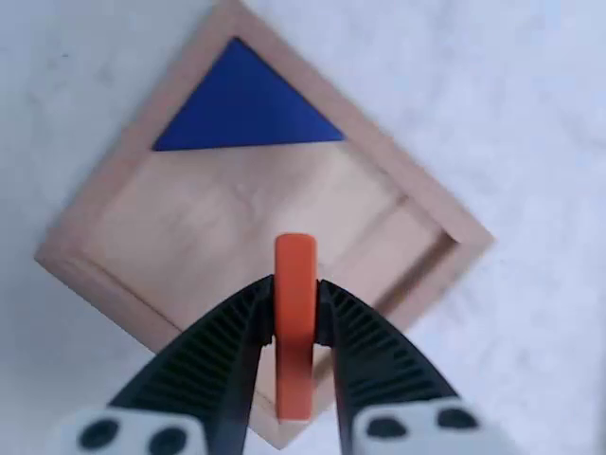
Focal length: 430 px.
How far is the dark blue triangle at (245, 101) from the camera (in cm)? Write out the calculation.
Actual size ~ 3.4 cm
Opposite edges: (242, 42), (248, 145)
Size in pixels = sqrt((248 - 242)**2 + (145 - 42)**2) = 103 px
Depth = focal length * actual size / size in pixels = 430 * 3.4 / 103 = 14.2 cm
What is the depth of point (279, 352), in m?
0.119
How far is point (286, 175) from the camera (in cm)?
15.6
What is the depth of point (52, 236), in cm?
15.9
